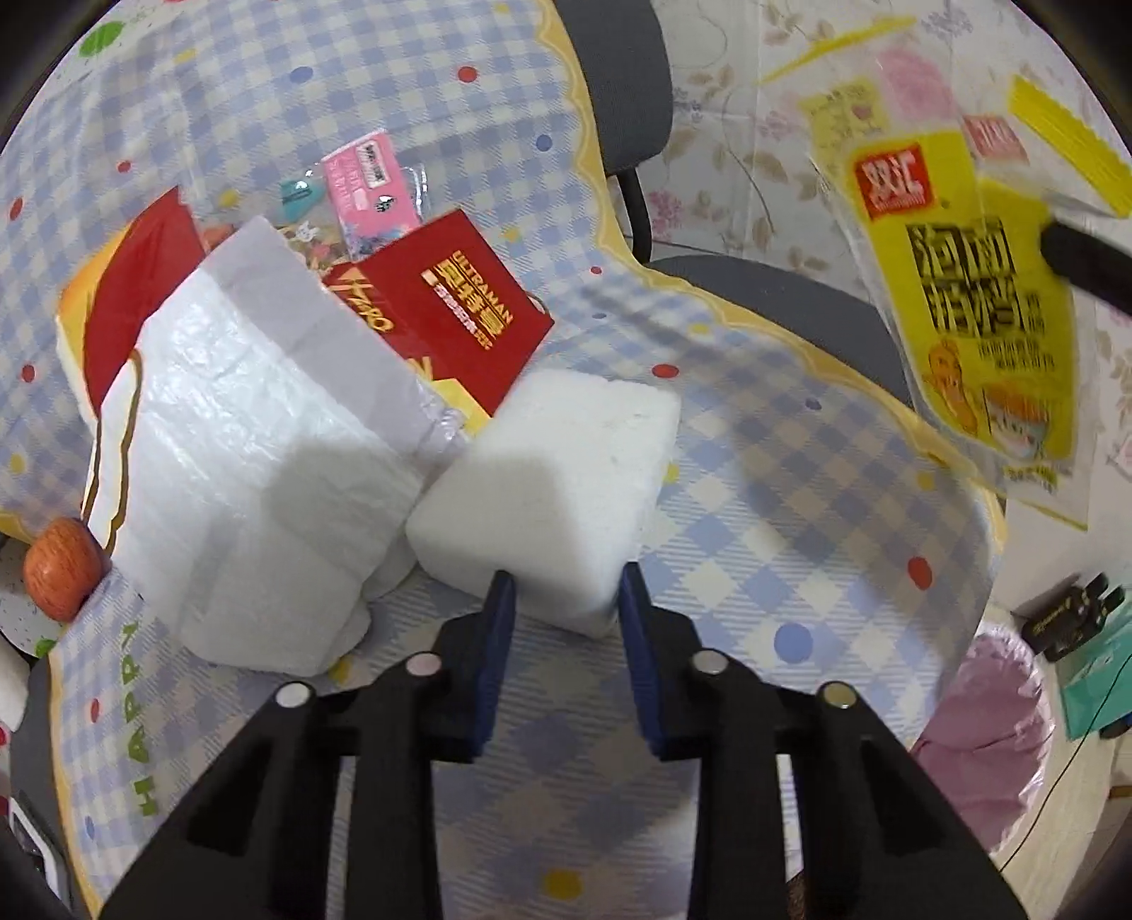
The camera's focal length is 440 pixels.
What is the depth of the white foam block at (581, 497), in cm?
14.4
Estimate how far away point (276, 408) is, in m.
0.103
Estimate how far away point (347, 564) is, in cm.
11.8
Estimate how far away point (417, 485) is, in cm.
13.0
